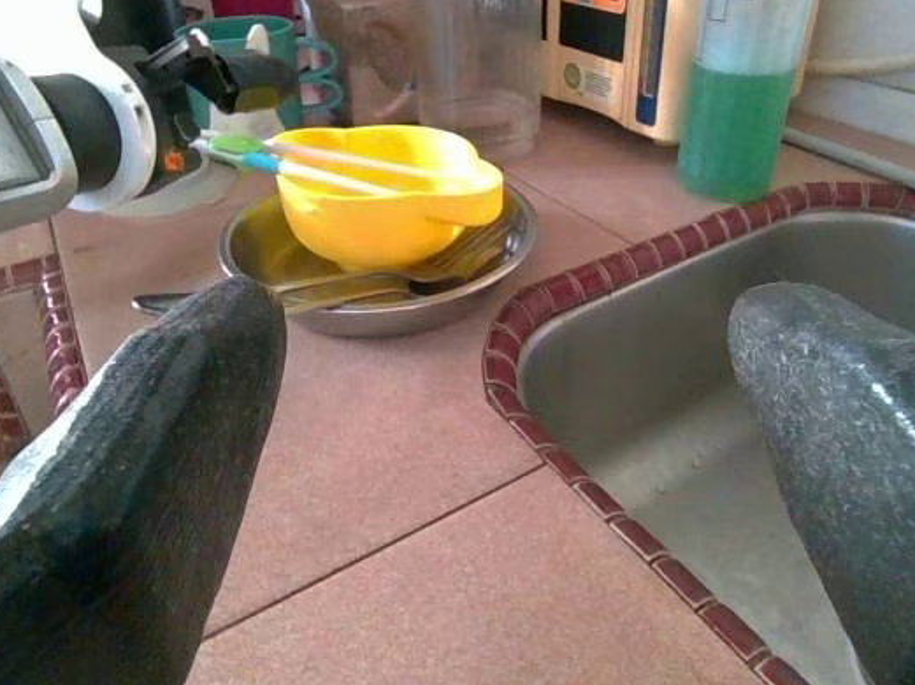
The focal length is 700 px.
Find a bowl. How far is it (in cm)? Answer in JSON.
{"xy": [360, 230], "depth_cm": 33.5}
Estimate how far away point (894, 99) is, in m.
0.504
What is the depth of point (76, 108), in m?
0.257
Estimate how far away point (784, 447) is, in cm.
8.6
